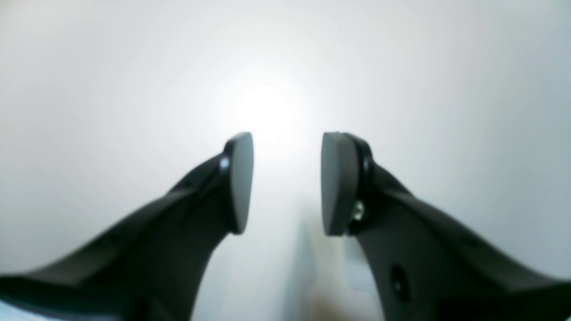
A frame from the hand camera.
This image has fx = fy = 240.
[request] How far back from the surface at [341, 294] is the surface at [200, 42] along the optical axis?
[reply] 0.055 metres
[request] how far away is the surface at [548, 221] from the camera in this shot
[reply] 0.165 metres
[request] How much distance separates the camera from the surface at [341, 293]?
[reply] 0.185 metres
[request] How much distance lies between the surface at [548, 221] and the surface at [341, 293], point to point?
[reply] 0.155 metres
